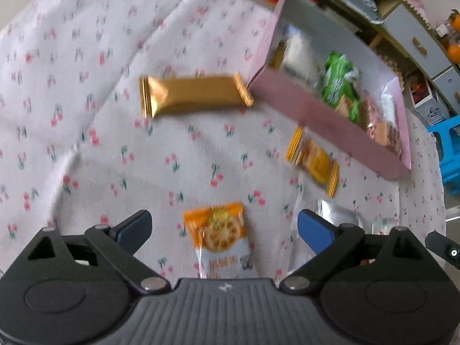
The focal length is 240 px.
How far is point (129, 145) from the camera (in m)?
0.188
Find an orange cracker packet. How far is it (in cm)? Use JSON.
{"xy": [218, 236], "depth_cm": 17.6}
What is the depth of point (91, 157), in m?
0.174
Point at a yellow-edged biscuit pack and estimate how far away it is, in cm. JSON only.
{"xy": [316, 162], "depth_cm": 24.1}
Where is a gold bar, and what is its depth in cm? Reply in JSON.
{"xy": [194, 94], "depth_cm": 21.4}
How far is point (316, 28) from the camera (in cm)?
32.7
